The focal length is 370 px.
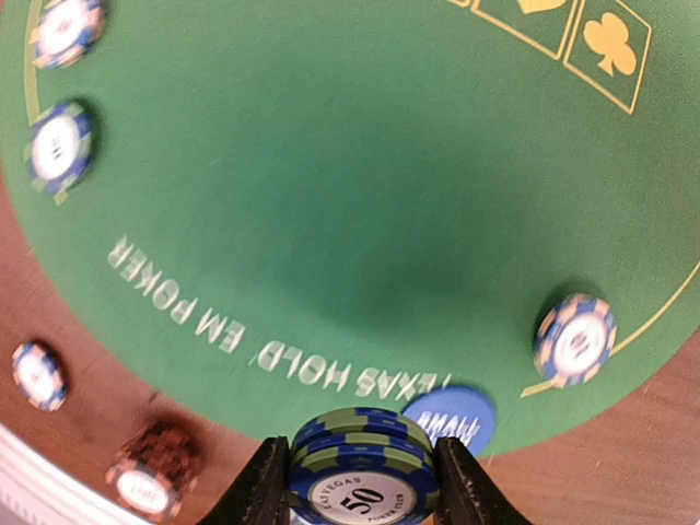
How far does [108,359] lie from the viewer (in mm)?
154

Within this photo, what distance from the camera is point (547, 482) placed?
0.174m

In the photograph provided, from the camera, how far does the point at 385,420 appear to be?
81 millimetres

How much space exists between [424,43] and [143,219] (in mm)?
134

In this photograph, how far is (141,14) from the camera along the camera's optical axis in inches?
4.66

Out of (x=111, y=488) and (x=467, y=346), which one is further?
(x=111, y=488)

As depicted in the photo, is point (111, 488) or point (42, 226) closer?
point (42, 226)

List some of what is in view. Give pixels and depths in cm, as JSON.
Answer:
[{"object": "green mat", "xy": [328, 219], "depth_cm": 13.9}]

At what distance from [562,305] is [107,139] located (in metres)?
0.208

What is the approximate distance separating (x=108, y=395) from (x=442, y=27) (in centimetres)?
23.5

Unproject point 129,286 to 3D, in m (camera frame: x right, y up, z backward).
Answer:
(-0.100, -0.012, -0.144)

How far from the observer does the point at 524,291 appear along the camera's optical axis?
0.481 ft

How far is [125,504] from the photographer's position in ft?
0.583

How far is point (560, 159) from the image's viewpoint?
13.5cm

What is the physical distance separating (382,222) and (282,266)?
0.042 metres

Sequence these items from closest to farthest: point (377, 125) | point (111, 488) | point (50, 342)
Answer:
1. point (377, 125)
2. point (50, 342)
3. point (111, 488)

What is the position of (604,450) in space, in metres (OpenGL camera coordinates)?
(0.152, -0.116, -0.171)

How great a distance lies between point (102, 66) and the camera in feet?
0.402
